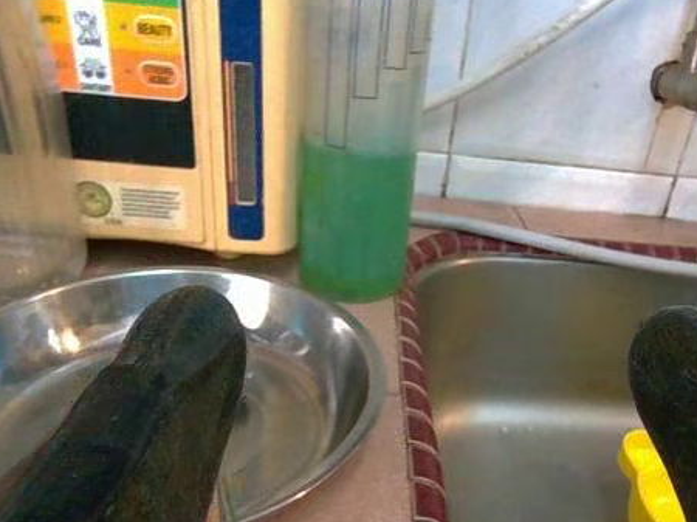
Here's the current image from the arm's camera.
Nearer to camera: pixel (522, 138), or pixel (260, 453)?
Answer:
Pixel (260, 453) is closest.
What depth does the camera see pixel (290, 199) at in cm?
Answer:
33.1 cm or so.
Pixel (135, 281) further away than pixel (609, 96)?
Answer:
No.
Quick one: depth of pixel (236, 188) in cm?
Answer:
The camera is 32.4 cm from pixel (236, 188).
How long would a straight line from pixel (282, 197) to pixel (522, 138) be in cm?
Answer:
Somewhere around 24.7 cm.
depth of pixel (282, 197)
[cm]
Answer:
I'd estimate 32.9 cm.
How far off is pixel (135, 281) from pixel (609, 96) in cm?
Answer:
Roughly 38.0 cm.
